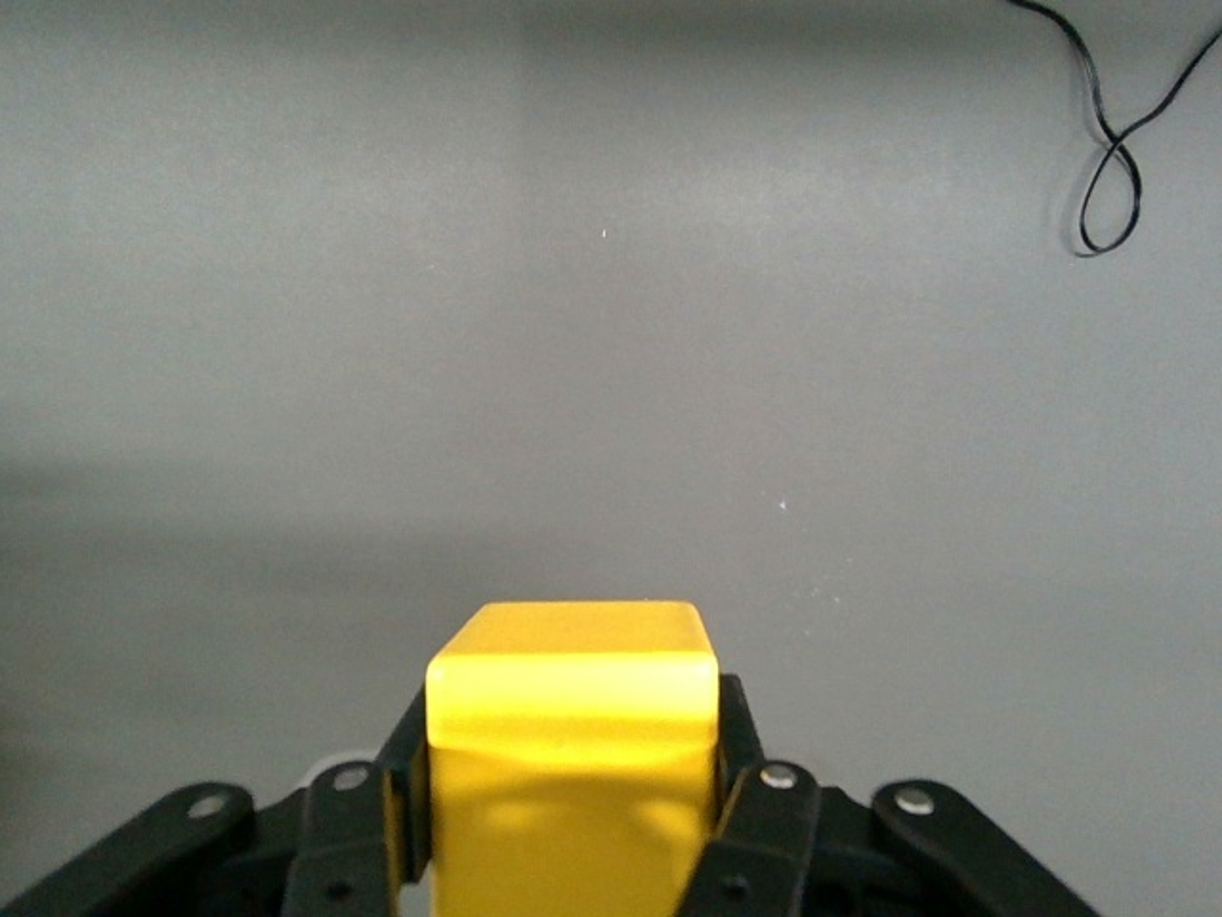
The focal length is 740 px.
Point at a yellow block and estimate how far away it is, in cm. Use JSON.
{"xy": [569, 707], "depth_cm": 12.2}
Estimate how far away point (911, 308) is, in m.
0.521
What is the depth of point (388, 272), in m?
0.525
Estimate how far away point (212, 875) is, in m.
0.102
